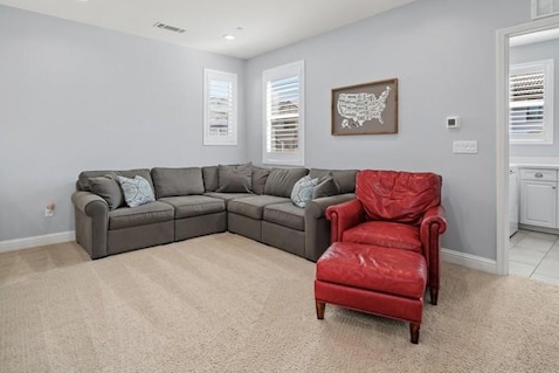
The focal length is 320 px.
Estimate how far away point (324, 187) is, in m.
3.77
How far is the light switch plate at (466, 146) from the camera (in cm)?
323.6
